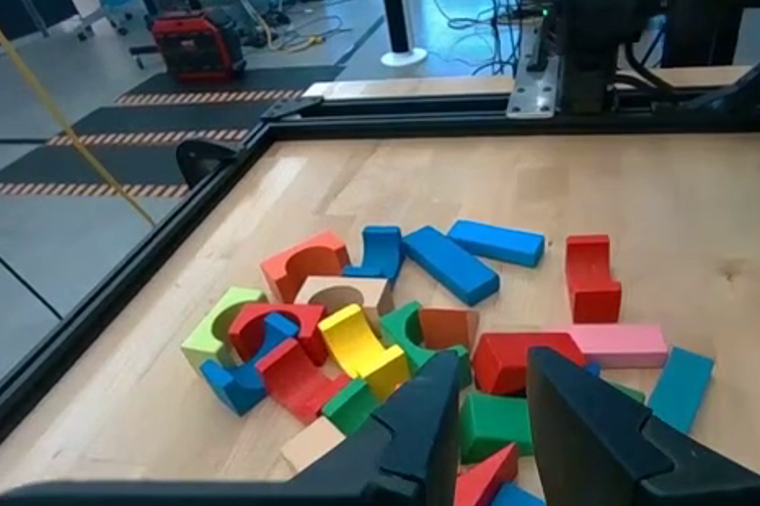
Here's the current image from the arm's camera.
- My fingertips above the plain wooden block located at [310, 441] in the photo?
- yes
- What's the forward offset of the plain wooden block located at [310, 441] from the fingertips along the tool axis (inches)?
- around 5.3 in
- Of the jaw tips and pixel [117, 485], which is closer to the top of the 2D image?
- the jaw tips
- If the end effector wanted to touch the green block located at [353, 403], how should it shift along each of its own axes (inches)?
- 2.4 in left, 4.2 in down, 6.4 in forward
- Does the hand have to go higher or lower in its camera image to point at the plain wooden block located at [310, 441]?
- down
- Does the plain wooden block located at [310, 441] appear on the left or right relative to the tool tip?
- left
